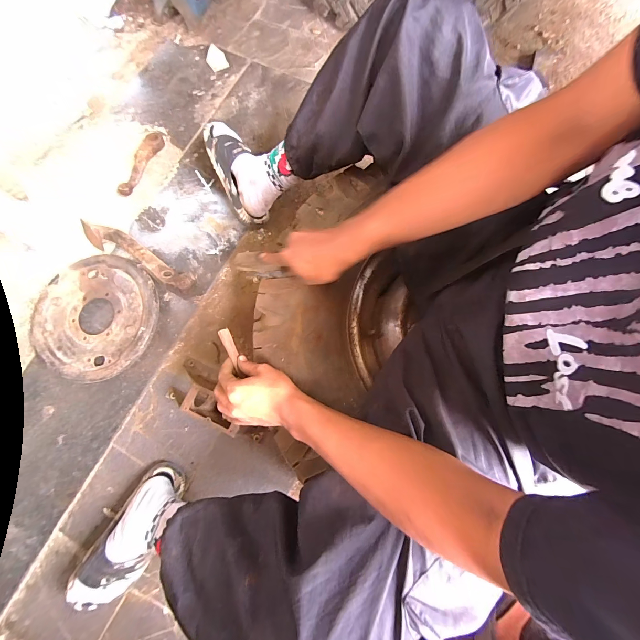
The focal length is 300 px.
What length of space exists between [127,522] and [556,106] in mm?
803

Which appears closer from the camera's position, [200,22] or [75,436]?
[75,436]

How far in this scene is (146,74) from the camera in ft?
2.859

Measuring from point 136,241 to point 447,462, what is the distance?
0.806m

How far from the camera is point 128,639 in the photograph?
1.828ft

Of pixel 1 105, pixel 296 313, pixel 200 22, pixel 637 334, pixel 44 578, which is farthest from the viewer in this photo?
pixel 1 105

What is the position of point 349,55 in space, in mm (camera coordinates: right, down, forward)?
(44, -390, 440)

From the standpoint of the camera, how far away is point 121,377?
67.1 cm

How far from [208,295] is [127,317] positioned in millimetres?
184

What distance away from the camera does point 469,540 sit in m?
0.247

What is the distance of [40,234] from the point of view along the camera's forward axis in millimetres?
745

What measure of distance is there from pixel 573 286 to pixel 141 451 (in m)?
0.782

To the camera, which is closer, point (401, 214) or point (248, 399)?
point (401, 214)

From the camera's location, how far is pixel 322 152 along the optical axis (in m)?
0.531

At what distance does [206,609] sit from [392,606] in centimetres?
25.0

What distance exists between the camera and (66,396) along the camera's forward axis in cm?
65.8

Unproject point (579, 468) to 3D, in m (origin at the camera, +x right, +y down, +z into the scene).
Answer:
(0.204, 0.117, 0.235)

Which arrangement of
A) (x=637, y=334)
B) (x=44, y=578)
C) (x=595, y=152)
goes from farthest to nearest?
(x=44, y=578), (x=595, y=152), (x=637, y=334)

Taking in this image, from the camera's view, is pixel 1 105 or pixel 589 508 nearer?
pixel 589 508

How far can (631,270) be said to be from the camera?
0.223 m

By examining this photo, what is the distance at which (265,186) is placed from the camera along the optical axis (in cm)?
66.1

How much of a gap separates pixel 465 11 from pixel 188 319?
0.709 meters

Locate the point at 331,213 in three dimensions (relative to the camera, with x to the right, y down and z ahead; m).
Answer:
(0.022, -0.200, 0.563)
